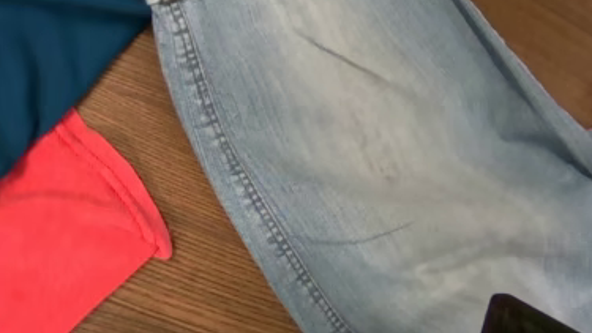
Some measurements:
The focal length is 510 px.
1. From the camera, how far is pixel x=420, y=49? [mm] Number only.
338
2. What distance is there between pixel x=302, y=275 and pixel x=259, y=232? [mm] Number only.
35
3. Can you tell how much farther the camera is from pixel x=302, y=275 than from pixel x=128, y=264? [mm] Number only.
44
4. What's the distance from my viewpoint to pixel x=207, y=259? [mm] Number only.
270
